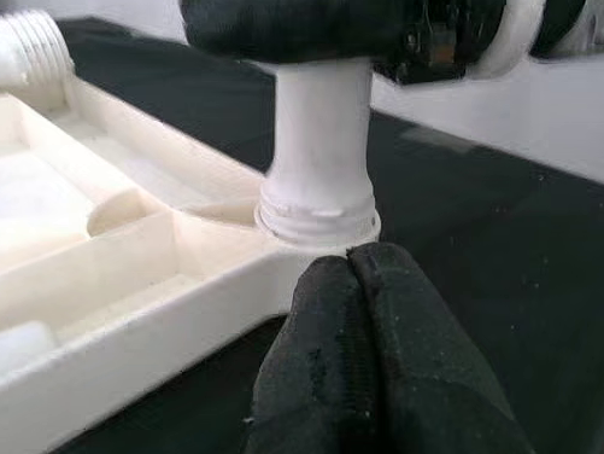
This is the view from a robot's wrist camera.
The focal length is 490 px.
Of the two, the spot at (45,274) and the spot at (421,153), which one is farther back?
The spot at (421,153)
For this photo, is the spot at (591,223) or the spot at (321,267) closer to the camera?
The spot at (321,267)
Estimate depth: the spot at (429,391). Use millimeters.
Approximately 59 mm
Can you tell me which is farther away, the spot at (314,380) or the spot at (29,144)?
The spot at (29,144)
In three-dimensional space, how far apart are the spot at (421,153) and the spot at (591,223), in millimeters?
Approximately 135 mm
Say how far the spot at (321,267) is from the spot at (429,391). Use millimeters.
Approximately 33 mm
